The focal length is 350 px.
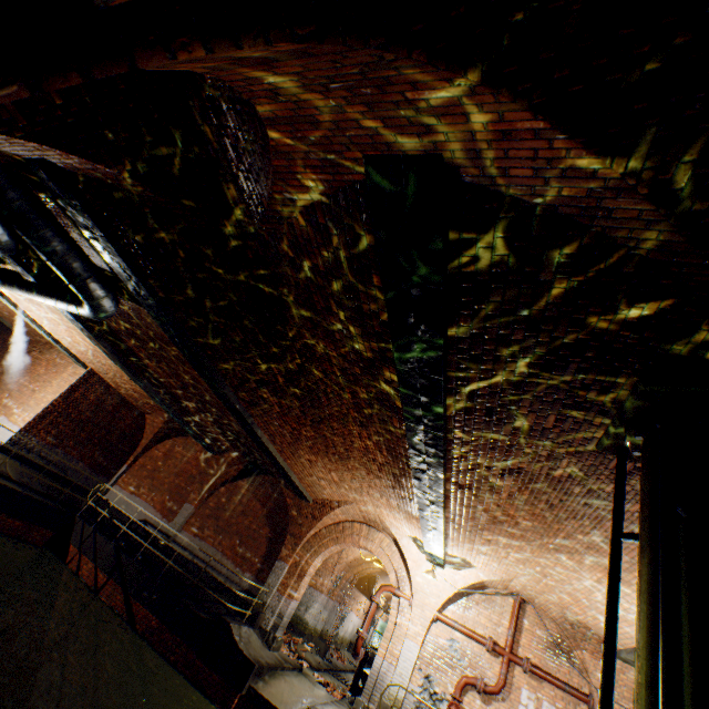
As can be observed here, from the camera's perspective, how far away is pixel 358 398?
5.99 m

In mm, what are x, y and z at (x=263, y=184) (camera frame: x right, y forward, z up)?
(-897, 3479, 1669)

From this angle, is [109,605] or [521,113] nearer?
[521,113]

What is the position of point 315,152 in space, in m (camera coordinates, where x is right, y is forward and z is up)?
(-0.29, 2.57, 1.47)

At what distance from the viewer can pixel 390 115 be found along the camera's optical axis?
1.89m

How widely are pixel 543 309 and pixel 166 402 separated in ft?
41.8

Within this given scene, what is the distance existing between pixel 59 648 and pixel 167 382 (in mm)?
8369

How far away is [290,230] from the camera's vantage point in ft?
12.8

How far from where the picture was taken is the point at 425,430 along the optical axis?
4.93 metres

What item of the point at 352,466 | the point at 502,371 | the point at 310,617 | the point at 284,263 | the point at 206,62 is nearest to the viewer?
the point at 206,62

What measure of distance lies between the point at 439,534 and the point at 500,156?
330 inches

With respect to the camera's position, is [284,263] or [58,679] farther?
[58,679]

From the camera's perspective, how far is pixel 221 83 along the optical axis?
2943 millimetres

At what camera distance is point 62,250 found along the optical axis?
6.24 meters

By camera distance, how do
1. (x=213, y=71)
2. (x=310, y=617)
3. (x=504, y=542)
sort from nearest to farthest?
1. (x=213, y=71)
2. (x=504, y=542)
3. (x=310, y=617)

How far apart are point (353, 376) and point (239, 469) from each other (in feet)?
39.9

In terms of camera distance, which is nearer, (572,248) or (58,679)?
(572,248)

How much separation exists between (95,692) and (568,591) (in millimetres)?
12740

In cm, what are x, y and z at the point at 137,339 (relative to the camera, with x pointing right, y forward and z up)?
(-590, 966, 41)

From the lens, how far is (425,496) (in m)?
6.89

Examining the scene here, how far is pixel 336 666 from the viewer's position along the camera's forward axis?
55.2 ft

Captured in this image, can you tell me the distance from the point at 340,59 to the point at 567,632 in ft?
44.8

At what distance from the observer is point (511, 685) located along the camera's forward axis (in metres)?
9.88
